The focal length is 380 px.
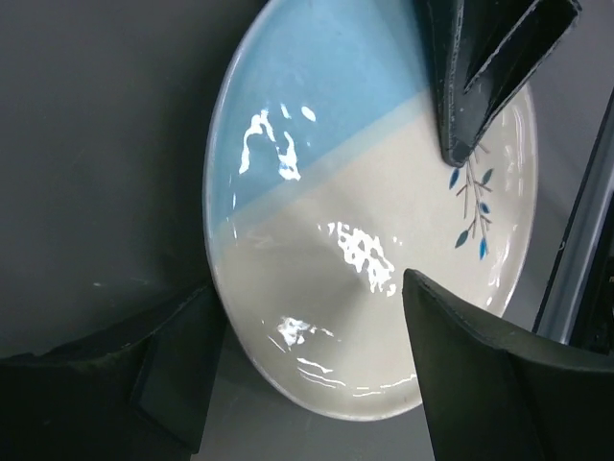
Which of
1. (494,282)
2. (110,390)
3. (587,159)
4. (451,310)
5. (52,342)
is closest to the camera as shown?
(110,390)

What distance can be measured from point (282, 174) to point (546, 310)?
0.829 feet

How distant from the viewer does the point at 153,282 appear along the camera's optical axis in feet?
0.449

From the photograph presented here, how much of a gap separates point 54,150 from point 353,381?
0.497ft

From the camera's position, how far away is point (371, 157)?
0.174 metres

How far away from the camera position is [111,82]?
0.130 metres

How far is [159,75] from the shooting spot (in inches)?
5.47

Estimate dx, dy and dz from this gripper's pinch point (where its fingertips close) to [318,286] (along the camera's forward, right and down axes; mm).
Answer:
(12, 2, 5)

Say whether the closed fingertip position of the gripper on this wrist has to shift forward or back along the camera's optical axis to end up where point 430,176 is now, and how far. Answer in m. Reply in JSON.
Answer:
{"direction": "forward", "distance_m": 0.046}

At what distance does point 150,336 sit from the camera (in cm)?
8.3

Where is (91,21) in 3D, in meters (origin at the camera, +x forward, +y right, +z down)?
(0.127, -0.076, -0.072)

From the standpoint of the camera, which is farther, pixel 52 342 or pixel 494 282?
pixel 494 282

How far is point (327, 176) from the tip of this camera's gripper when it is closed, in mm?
44

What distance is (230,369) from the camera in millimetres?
151

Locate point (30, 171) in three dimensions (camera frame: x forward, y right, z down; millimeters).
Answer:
(118, -90, -19)

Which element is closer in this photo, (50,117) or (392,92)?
(50,117)

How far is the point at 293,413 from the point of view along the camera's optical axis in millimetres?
166

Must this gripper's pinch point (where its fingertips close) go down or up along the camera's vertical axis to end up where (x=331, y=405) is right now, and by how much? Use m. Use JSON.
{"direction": "down", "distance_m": 0.057}

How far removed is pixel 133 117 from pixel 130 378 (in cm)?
9.7

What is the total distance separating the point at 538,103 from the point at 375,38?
18.5 cm

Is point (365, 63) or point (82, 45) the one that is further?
point (365, 63)

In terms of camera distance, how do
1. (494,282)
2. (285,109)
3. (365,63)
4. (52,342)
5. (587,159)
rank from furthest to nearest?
(587,159), (494,282), (365,63), (285,109), (52,342)

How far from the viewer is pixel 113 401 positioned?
0.218ft

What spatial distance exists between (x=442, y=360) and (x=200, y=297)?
0.073 metres

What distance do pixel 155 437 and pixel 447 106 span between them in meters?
0.174

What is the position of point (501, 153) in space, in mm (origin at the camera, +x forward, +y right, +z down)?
(225, 115, -47)

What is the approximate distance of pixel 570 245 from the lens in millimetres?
305
